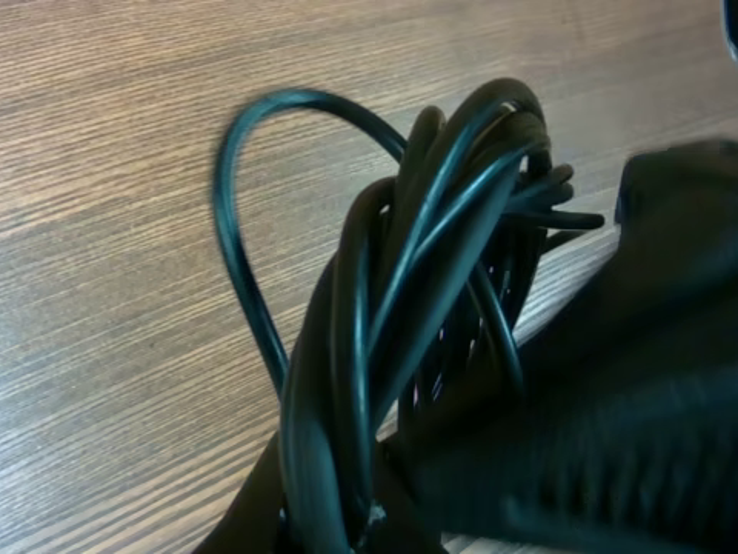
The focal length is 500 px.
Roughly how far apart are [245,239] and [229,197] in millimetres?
22

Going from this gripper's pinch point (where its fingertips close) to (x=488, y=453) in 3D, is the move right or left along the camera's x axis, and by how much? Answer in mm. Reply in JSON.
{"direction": "right", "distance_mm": 28}

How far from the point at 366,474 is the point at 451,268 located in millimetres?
39

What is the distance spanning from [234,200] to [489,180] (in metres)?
0.179

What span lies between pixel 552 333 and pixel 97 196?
0.691 feet

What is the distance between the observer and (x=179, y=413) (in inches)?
8.97

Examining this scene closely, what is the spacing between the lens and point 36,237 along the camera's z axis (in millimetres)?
209

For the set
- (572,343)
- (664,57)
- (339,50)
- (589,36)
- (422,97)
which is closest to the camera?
(572,343)

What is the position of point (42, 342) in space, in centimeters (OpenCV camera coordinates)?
(-14.3, 2.9, 20.6)

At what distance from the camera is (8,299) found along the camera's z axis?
0.202 metres

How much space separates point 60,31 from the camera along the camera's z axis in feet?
0.725

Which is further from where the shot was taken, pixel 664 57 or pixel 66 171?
pixel 664 57

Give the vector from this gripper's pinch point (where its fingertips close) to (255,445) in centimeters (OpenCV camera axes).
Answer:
(-4.7, 4.9, 14.7)

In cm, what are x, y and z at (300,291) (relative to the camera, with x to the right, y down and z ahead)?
(-3.6, 0.8, 25.9)

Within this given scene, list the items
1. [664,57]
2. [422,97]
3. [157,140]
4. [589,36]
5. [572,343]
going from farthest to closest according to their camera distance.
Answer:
[664,57]
[589,36]
[422,97]
[157,140]
[572,343]

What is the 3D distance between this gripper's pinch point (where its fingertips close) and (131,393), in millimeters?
161

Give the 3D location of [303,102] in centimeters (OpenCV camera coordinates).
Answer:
(-3.6, -9.5, 27.0)

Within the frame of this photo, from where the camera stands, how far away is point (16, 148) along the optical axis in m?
0.209

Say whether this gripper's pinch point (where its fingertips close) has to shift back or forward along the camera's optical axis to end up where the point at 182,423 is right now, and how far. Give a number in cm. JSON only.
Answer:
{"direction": "forward", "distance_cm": 13.3}

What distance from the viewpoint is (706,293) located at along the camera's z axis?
0.269 ft

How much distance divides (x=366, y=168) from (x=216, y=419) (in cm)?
15.6

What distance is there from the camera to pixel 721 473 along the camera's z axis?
8.5 cm

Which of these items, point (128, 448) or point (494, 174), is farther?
point (128, 448)

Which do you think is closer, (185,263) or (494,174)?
(494,174)

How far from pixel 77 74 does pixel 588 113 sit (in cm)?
32.0

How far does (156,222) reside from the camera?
0.231 m

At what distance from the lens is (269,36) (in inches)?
10.43
